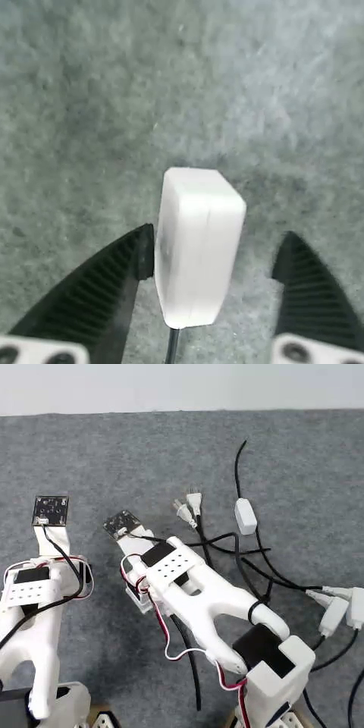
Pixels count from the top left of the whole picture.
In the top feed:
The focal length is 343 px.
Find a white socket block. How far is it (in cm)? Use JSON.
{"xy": [197, 243], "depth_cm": 11.0}
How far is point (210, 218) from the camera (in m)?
0.11
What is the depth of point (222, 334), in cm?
16.4
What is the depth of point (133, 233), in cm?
12.2
